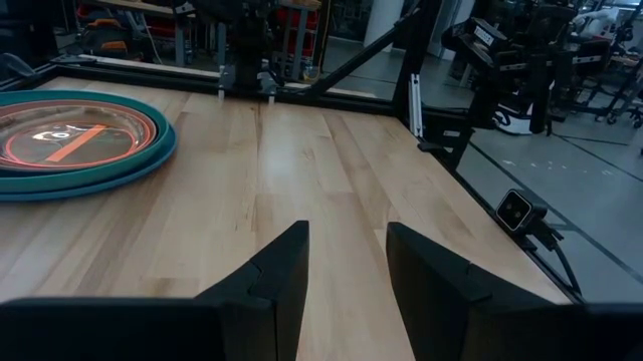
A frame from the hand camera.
Question: Along the approach axis only, how far from the fingertips to the green plate at (18,182)? I need it in centimetres.
Answer: approx. 18.3 centimetres

Question: Should the TCP slide left or right to align with the green plate at (18,182)?
Answer: left

